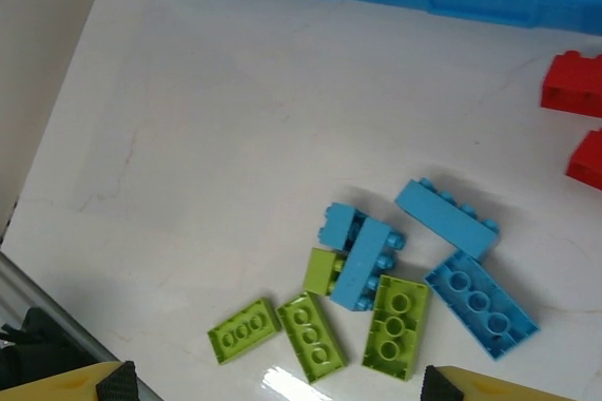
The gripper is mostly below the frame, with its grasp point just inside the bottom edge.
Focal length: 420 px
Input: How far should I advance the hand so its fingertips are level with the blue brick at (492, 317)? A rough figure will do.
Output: 13 cm.
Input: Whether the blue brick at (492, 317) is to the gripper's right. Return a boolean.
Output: True
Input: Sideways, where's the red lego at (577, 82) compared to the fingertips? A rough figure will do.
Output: 17 cm right.
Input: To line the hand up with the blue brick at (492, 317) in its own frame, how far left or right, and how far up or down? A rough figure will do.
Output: 13 cm right and 8 cm down.
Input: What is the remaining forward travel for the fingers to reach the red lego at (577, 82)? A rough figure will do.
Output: 18 cm.
